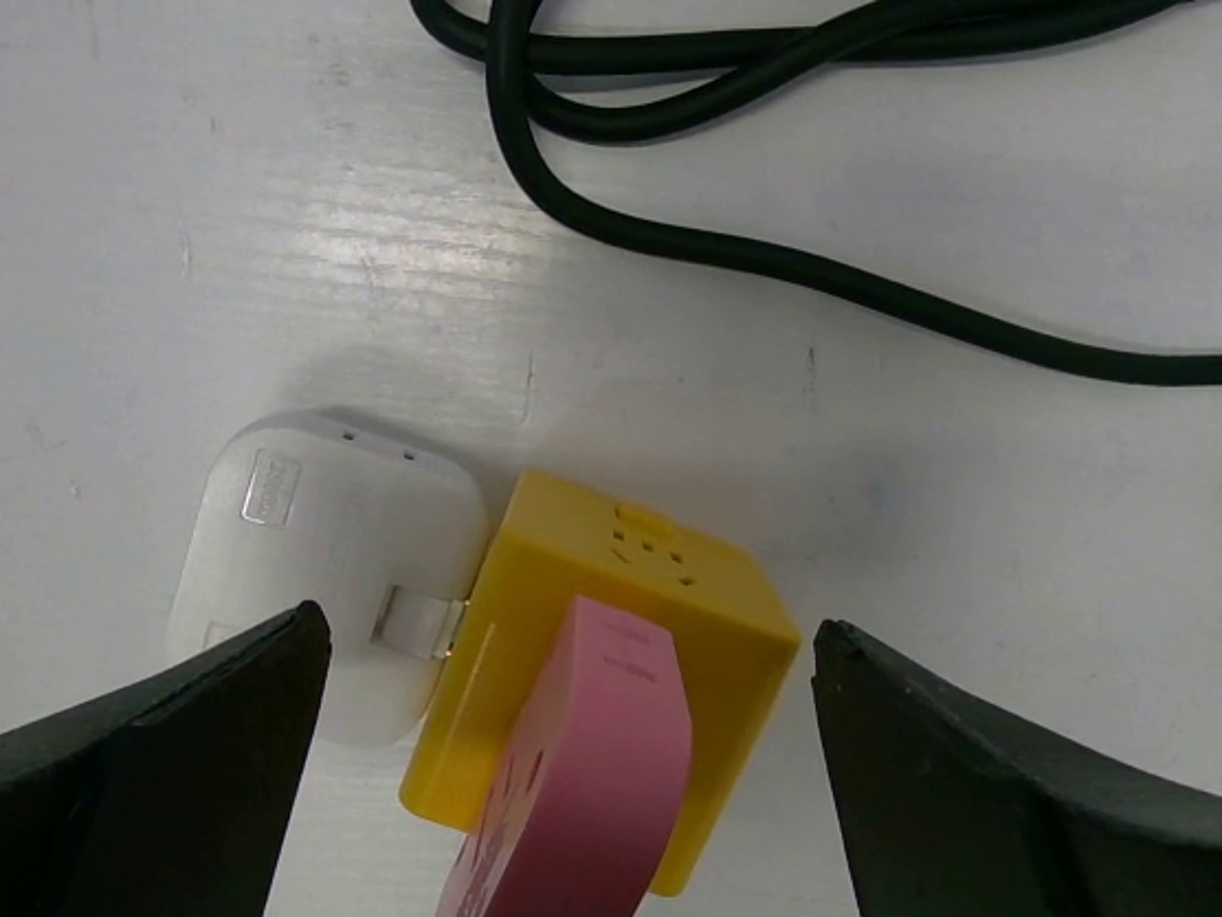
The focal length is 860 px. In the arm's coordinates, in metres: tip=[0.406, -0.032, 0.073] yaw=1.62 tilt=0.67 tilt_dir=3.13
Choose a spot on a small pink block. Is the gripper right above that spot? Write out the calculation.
Small pink block: at (546, 889)
Where the gripper would land: (569, 635)
Error right in the image ~ -0.003 m
Error up in the image ~ -0.012 m
Image right, in the arm's axes = (cos(yaw), sin(yaw)) = (cos(1.62), sin(1.62)) = (-0.049, 0.999)
Image up, in the arm's axes = (-sin(yaw), cos(yaw)) = (-0.999, -0.049)
Move = error right * image right + error up * image up = -0.003 * (-0.049, 0.999) + (-0.012) * (-0.999, -0.049) = (0.012, -0.002) m
Target = tip + move = (0.406, -0.032) + (0.012, -0.002) = (0.418, -0.034) m
Length of the move = sqrt(0.012**2 + (-0.002)**2) = 0.012 m
Lined up (within 0.02 m)? 0.012 < 0.02, so yes
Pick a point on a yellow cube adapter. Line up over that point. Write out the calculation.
Yellow cube adapter: at (570, 539)
Where the gripper would land: (569, 635)
Error right in the image ~ 0.000 m
Error up in the image ~ 0.014 m
Image right, in the arm's axes = (cos(yaw), sin(yaw)) = (cos(1.62), sin(1.62)) = (-0.049, 0.999)
Image up, in the arm's axes = (-sin(yaw), cos(yaw)) = (-0.999, -0.049)
Move = error right * image right + error up * image up = 0.000 * (-0.049, 0.999) + 0.014 * (-0.999, -0.049) = (-0.014, -0.001) m
Target = tip + move = (0.406, -0.032) + (-0.014, -0.001) = (0.392, -0.033) m
Length of the move = sqrt((-0.014)**2 + (-0.001)**2) = 0.014 m
Lined up already (within 0.02 m)? 0.014 < 0.02, so yes
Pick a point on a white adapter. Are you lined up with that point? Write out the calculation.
White adapter: at (346, 517)
Where the gripper would land: (569, 635)
Error right in the image ~ -0.044 m
Error up in the image ~ 0.015 m
Image right, in the arm's axes = (cos(yaw), sin(yaw)) = (cos(1.62), sin(1.62)) = (-0.049, 0.999)
Image up, in the arm's axes = (-sin(yaw), cos(yaw)) = (-0.999, -0.049)
Move = error right * image right + error up * image up = -0.044 * (-0.049, 0.999) + 0.015 * (-0.999, -0.049) = (-0.013, -0.045) m
Target = tip + move = (0.406, -0.032) + (-0.013, -0.045) = (0.393, -0.077) m
Length of the move = sqrt((-0.013)**2 + (-0.045)**2) = 0.047 m
Lined up (within 0.02 m)? 0.047 >= 0.02, so no
